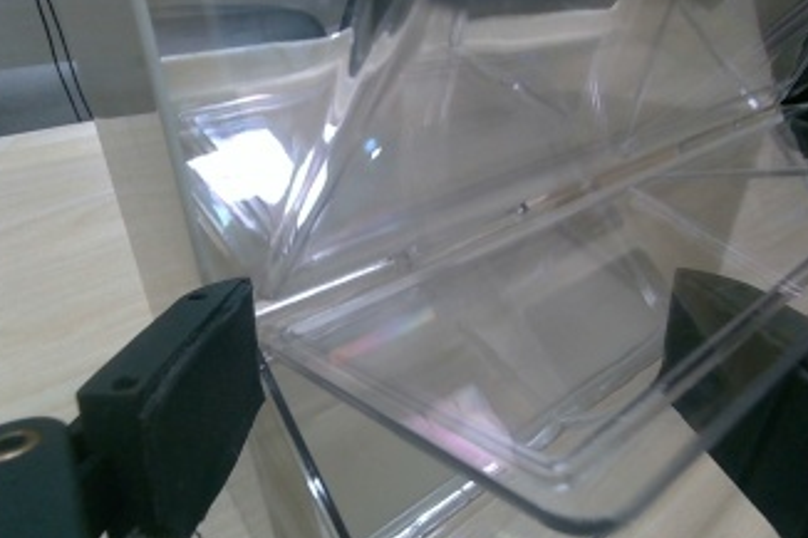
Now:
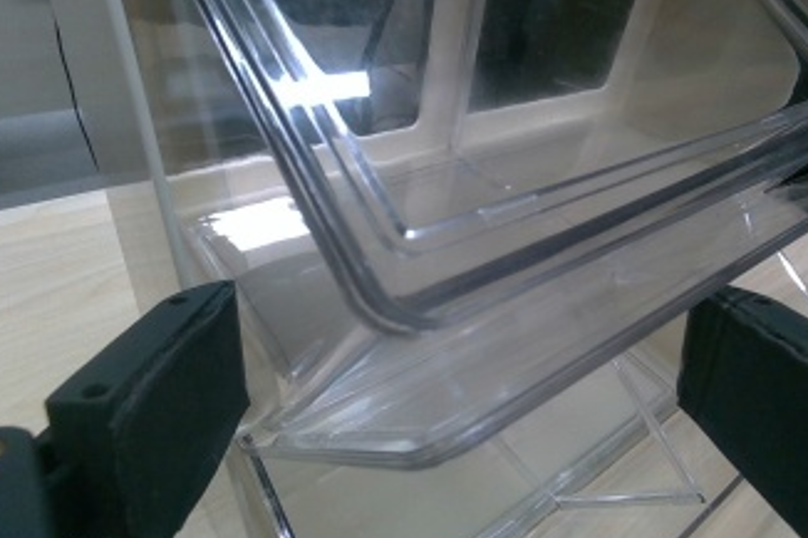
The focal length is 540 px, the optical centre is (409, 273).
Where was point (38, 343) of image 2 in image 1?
[19, 272]
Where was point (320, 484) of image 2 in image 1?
[318, 408]
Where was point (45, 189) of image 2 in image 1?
hidden
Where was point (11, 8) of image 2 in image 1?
out of view
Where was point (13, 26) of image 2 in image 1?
out of view
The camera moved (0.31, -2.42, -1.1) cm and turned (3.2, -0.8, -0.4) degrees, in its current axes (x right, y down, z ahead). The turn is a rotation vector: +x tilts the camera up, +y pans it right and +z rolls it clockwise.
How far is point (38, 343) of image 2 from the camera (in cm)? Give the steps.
Match in image 1: (19, 272)
Lens distortion: small
With the camera's turn undone = (19, 272) rotated by (-3.2, 0.8, 0.4) degrees = (30, 299)
Parallax in y = 299 - 343 = -44 px
Pixels from centre = 299 - 273 = 26 px
Depth = (focal length * move down - pixels from centre * move ahead) / parallax = (540 * (-2.42) - 26 * (-1.1)) / (-44) = (-1306.8 - (-28.6)) / (-44) = -1278.2 / (-44) = 29.1 cm
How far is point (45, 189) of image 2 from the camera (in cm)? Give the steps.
Match in image 1: hidden, so can't triangulate
Depth by eye ≈ 128.6 cm
